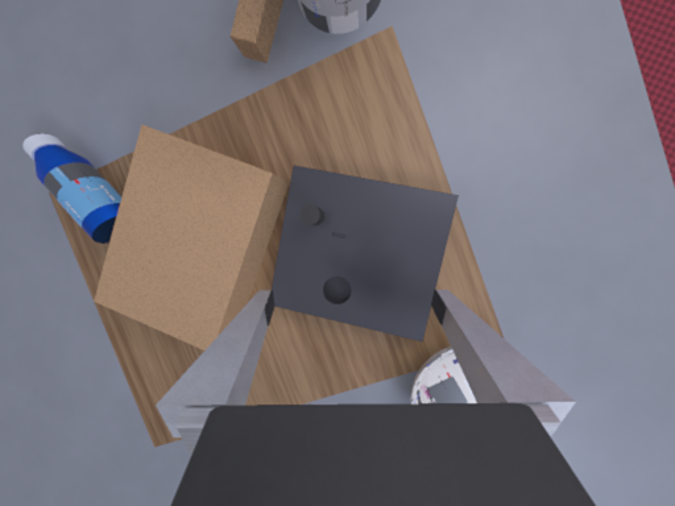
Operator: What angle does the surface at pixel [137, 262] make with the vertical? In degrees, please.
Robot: 90 deg
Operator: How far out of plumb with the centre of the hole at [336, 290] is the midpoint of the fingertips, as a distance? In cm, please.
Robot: 3 cm
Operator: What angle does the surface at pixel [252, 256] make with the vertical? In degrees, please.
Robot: 0 deg
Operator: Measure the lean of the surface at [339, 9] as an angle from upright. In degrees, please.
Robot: 3 deg
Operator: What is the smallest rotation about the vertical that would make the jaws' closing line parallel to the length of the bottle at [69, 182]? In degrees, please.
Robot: 47 deg
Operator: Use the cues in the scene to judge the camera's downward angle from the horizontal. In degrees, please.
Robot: 82 deg
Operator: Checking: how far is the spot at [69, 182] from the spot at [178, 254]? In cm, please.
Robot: 13 cm
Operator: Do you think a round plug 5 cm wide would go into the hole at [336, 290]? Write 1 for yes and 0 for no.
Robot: 0
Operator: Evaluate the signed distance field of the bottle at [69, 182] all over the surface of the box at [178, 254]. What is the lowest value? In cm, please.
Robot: 1 cm
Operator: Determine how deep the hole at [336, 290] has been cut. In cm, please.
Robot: 2 cm
